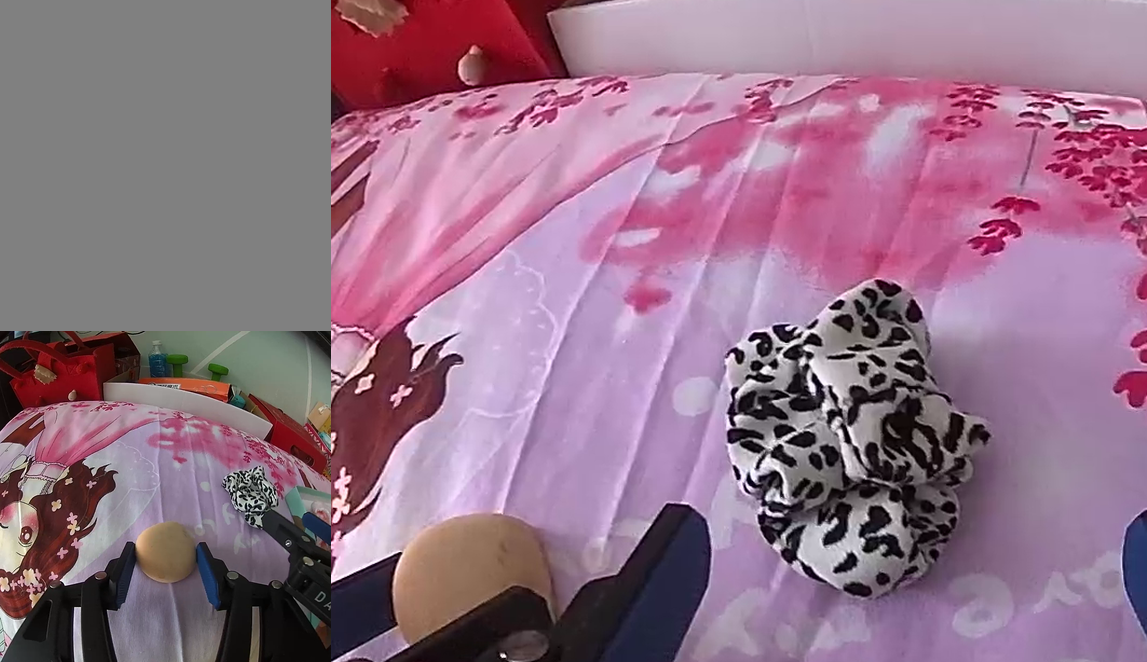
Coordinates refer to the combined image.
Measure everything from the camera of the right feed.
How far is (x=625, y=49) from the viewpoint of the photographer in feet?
1.262

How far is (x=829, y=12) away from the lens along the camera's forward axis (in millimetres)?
313

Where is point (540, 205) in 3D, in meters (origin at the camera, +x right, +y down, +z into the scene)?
(-0.093, -0.056, 0.293)

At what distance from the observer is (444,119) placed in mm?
398

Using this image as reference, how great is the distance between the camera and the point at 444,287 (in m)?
0.274

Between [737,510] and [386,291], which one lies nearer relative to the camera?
[737,510]

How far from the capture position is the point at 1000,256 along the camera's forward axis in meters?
0.204

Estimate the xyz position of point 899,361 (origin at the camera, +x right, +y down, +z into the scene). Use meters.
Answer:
(0.035, 0.007, 0.141)

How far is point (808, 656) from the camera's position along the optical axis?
0.142 metres

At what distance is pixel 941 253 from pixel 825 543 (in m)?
0.113

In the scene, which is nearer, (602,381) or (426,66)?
(602,381)

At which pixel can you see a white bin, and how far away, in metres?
[899,33], 0.303 metres

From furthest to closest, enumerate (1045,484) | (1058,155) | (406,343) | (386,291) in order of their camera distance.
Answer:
(386,291) > (406,343) > (1058,155) > (1045,484)

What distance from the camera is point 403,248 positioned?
306 mm

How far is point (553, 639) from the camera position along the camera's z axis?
0.081 meters

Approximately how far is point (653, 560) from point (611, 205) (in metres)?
0.201

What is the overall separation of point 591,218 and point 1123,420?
0.706 feet

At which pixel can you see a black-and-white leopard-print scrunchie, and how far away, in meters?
(851, 447), 0.131 meters

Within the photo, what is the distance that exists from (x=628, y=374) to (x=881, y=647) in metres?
0.115
